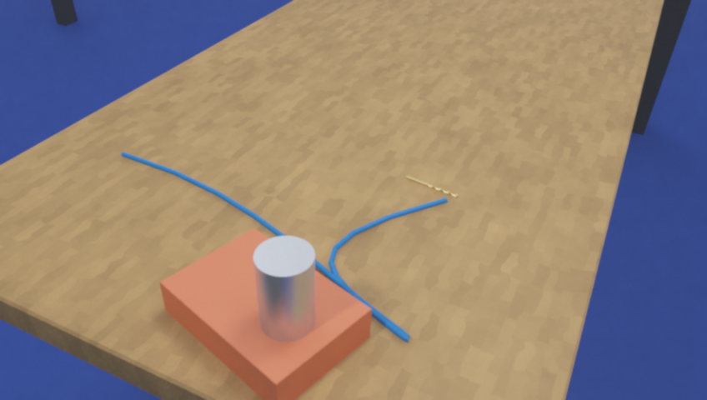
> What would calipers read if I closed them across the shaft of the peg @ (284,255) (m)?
0.036 m
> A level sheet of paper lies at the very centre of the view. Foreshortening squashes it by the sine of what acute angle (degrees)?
37 deg
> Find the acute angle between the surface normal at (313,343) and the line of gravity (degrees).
0 deg
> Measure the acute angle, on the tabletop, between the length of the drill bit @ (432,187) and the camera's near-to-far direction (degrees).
57 deg
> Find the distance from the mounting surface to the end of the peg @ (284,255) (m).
0.056 m
